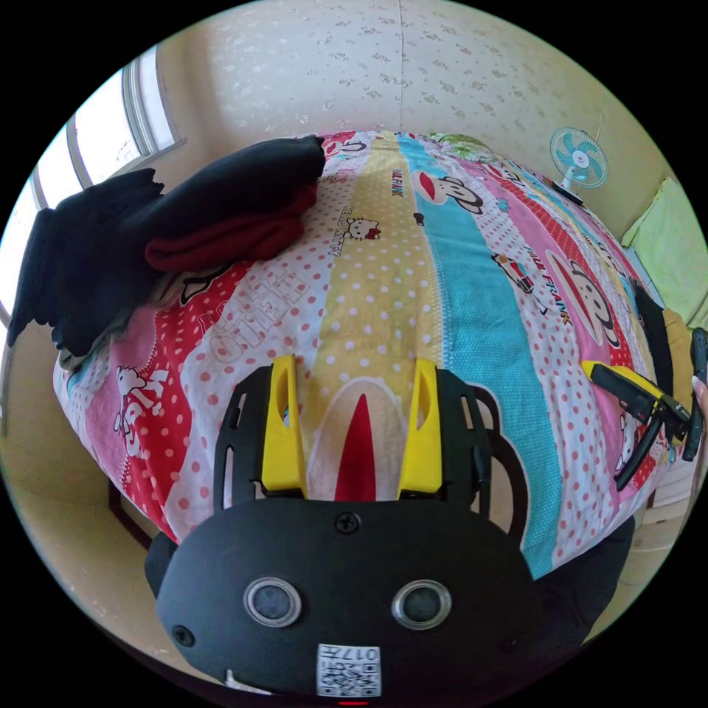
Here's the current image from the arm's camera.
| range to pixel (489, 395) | 15.0 cm |
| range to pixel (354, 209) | 27.0 cm |
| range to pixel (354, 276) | 20.2 cm |
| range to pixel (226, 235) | 19.2 cm |
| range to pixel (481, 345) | 17.1 cm |
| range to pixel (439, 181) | 35.3 cm |
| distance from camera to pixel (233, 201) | 16.7 cm |
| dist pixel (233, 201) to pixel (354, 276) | 16.7 cm |
